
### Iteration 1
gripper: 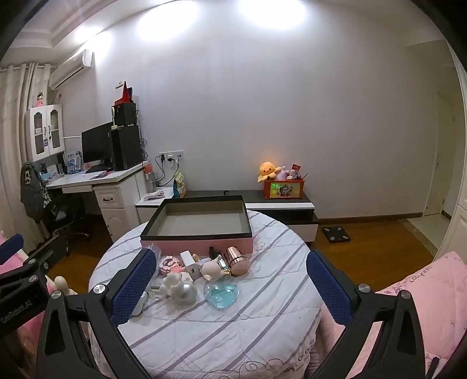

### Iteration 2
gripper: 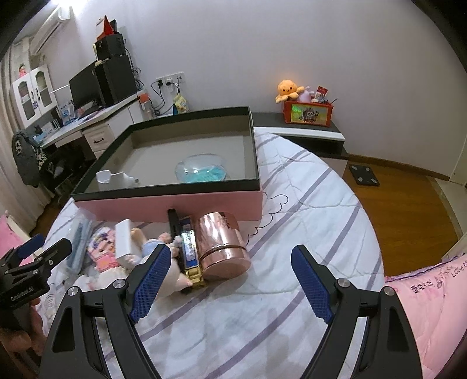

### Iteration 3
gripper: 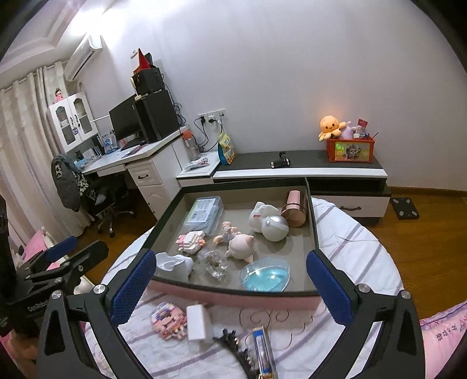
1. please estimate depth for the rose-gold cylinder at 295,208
Somewhere near 281 mm.
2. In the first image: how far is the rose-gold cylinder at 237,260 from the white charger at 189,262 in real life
Somewhere around 106 mm.
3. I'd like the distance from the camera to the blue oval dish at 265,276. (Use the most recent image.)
The camera is 235 mm from the blue oval dish at 265,276.
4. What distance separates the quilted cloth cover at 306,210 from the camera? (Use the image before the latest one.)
Close to 204 mm.
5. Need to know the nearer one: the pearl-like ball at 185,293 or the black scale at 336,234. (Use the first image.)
The pearl-like ball, by the look of it.
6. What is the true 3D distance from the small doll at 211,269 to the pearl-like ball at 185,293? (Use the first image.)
Approximately 74 mm.
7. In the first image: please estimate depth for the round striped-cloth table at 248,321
Depth: 268 mm.
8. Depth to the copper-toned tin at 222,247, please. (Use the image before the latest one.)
About 142 mm from the camera.
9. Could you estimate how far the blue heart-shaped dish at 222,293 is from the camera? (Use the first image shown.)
The blue heart-shaped dish at 222,293 sits about 332 mm away.
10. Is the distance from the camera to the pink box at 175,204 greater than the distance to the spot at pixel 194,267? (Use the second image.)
Yes.
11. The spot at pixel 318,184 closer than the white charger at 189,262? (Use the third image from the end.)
No.
